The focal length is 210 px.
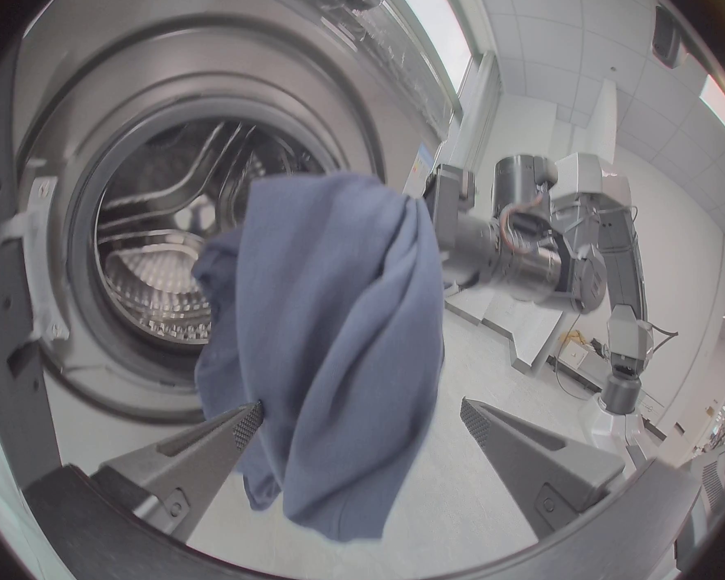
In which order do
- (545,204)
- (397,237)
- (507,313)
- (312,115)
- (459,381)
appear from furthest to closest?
1. (507,313)
2. (459,381)
3. (312,115)
4. (545,204)
5. (397,237)

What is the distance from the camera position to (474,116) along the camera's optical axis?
1490mm

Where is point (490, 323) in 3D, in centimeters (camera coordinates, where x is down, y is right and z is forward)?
(40.9, 159.0, 238.1)

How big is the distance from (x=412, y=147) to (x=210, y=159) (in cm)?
37.1

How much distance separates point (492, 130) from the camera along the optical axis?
1.831m

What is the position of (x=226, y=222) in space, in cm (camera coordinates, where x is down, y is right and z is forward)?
(-14.7, -29.1, 39.9)

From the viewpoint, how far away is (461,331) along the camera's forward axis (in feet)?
6.180

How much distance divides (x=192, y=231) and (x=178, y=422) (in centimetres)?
35.5

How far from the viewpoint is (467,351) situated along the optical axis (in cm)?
147.1

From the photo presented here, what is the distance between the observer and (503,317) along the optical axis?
2.285m

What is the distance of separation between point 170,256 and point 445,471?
36.12 inches

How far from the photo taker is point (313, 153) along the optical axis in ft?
0.644

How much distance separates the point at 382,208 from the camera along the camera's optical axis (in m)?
0.103

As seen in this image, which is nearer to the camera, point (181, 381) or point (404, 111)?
point (181, 381)

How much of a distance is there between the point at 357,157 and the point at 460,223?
179mm

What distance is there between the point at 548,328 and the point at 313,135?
206.0 centimetres

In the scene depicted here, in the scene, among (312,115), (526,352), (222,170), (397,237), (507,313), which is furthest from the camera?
(507,313)

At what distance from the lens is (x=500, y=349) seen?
1827 mm

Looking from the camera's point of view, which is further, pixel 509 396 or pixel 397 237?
pixel 509 396

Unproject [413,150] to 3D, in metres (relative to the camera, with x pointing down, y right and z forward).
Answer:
(-0.224, 0.083, 0.300)

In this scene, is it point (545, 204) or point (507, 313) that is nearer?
point (545, 204)

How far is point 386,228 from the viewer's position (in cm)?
10.1

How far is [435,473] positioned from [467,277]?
25.75 inches
